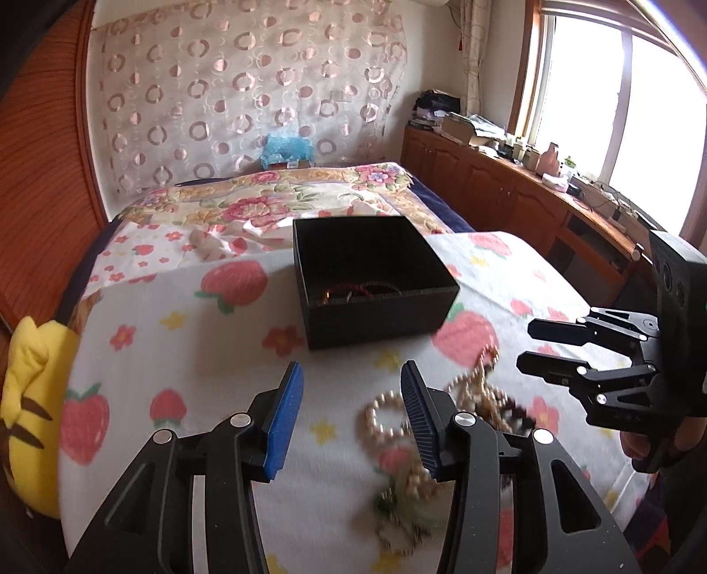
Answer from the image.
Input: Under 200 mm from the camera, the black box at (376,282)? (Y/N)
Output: N
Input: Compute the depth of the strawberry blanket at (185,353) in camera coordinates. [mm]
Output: approx. 204 mm
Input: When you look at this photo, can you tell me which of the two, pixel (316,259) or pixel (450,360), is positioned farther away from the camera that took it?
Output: pixel (316,259)
